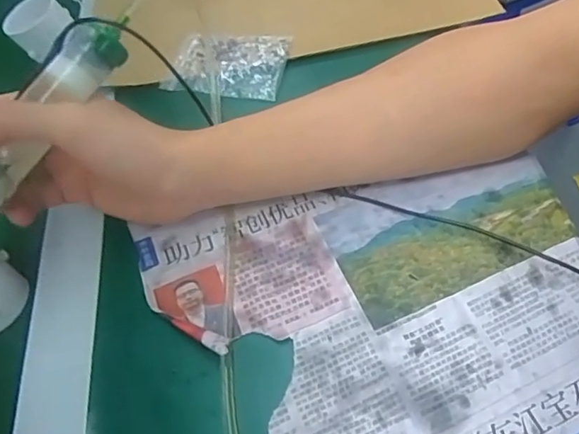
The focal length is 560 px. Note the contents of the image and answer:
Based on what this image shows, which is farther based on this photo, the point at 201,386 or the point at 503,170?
the point at 503,170

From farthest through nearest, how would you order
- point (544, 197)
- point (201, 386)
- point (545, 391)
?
point (544, 197) → point (201, 386) → point (545, 391)

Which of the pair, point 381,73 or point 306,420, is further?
point 381,73

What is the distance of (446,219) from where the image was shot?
359 mm

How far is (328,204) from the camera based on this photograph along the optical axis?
38.4cm

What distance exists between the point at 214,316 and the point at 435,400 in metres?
0.14

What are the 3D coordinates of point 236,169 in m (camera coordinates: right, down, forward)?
(-0.032, -0.029, 0.357)

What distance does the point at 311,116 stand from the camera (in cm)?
35.7

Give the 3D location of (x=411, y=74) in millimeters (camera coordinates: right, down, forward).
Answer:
(78, -91, 351)

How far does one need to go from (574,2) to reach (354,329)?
24.2 centimetres

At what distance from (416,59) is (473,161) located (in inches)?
3.09

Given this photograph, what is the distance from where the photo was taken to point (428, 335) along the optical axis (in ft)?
1.02

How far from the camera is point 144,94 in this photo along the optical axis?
46.9cm

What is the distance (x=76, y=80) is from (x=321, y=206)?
164mm

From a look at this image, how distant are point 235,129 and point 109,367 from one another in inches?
6.18

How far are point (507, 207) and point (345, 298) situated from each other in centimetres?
12.5

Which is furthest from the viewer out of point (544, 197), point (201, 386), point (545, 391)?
point (544, 197)

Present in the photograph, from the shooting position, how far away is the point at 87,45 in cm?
33.8

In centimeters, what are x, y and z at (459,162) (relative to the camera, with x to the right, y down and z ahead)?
(11.5, -3.7, 37.0)

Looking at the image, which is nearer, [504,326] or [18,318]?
[504,326]

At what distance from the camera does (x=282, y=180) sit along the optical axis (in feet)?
1.21

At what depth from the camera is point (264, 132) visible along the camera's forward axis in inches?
14.10

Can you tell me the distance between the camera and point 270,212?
38.8 centimetres
